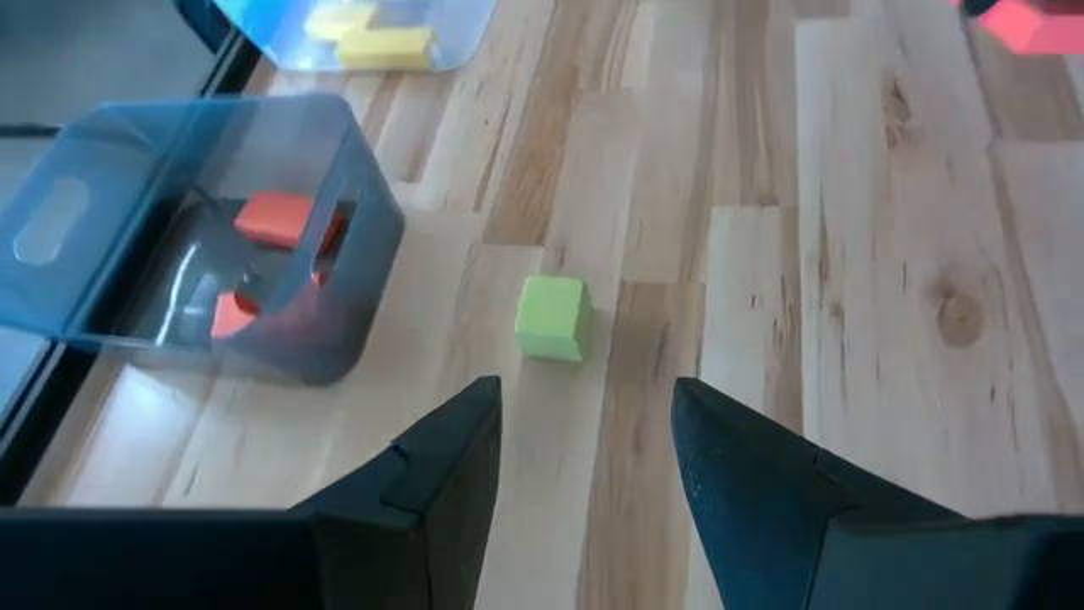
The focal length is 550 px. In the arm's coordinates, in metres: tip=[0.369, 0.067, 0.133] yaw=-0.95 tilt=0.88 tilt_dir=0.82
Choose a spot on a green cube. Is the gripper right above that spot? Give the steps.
Green cube: pixel (553, 317)
Going straight down, the gripper lands at: (648, 515)
Error right in the image ≈ -0.034 m
Error up in the image ≈ 0.082 m
Image right, in the arm's axes = (cos(yaw), sin(yaw)) = (cos(-0.95), sin(-0.95)) = (0.582, -0.813)
Image up, in the arm's axes = (-sin(yaw), cos(yaw)) = (0.813, 0.582)
Move = error right × image right + error up × image up = -0.034 × (0.582, -0.813) + 0.082 × (0.813, 0.582) = (0.047, 0.075) m
Target = tip + move = (0.369, 0.067) + (0.047, 0.075) = (0.416, 0.142) m
Distance to move = √(0.047² + 0.075²) = 0.089 m
Lined up (within 0.02 m)? 0.089 ≥ 0.02, so no
